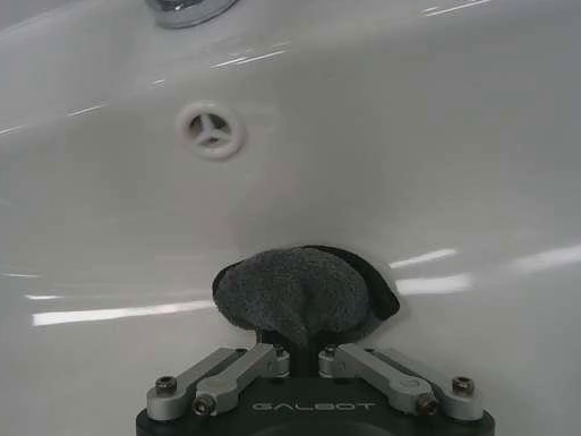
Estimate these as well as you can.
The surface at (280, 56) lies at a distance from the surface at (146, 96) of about 6.0 cm.
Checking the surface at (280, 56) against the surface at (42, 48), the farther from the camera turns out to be the surface at (42, 48).
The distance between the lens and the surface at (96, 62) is 20.6 cm.
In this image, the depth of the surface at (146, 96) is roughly 18.8 cm.
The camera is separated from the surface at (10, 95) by 21.5 cm.
